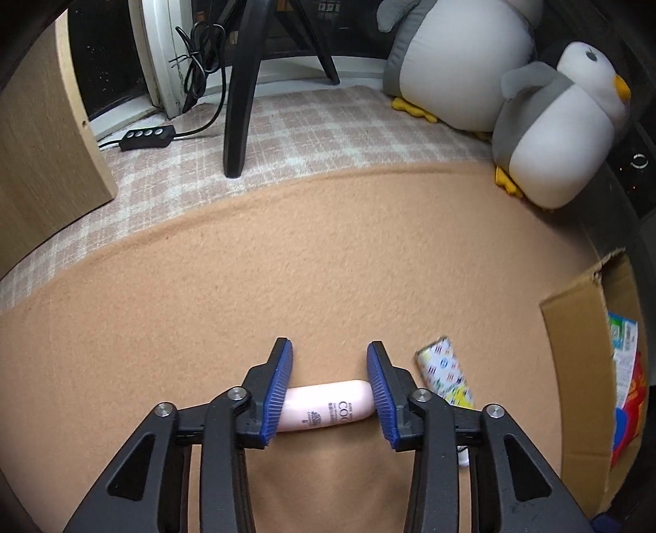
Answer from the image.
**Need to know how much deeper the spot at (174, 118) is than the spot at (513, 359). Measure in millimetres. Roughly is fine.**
Around 53 mm.

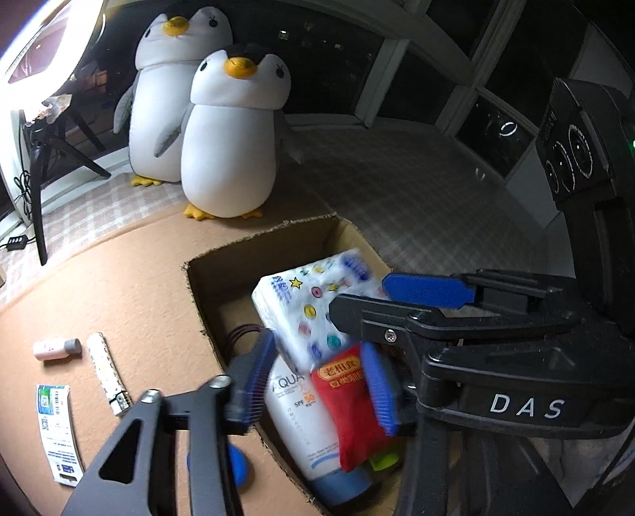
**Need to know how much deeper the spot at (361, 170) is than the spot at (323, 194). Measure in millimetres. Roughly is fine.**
Around 84 mm.

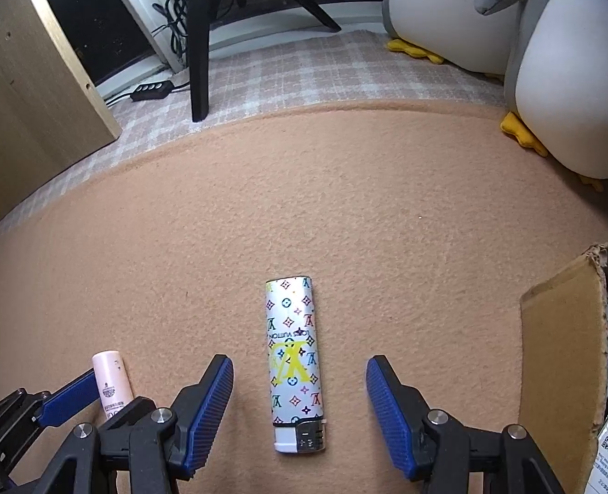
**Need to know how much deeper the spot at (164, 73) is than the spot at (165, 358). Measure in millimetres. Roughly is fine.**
Around 144 mm.

